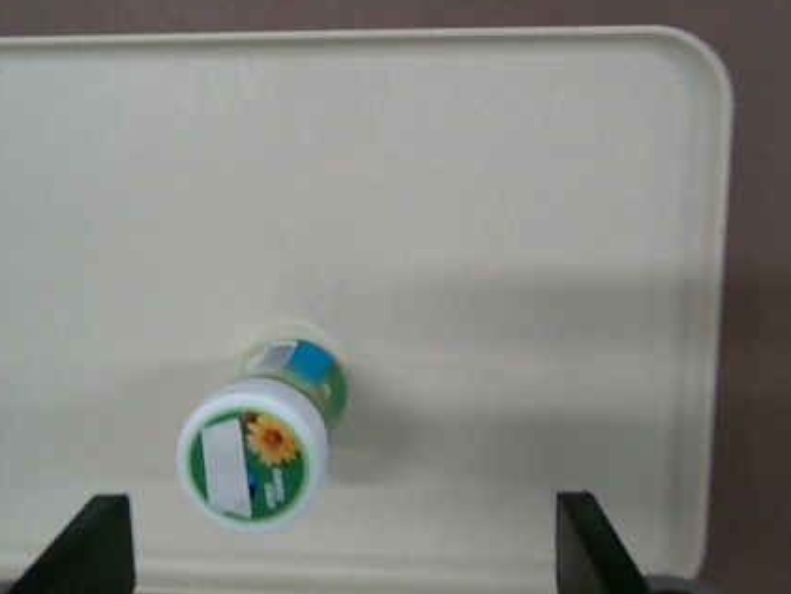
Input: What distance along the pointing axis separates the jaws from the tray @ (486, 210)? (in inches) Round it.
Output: 7 in.
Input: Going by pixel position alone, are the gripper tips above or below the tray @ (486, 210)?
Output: Below.
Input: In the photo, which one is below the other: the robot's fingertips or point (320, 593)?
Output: Point (320, 593).
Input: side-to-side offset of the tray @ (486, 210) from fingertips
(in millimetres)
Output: 51 mm right.
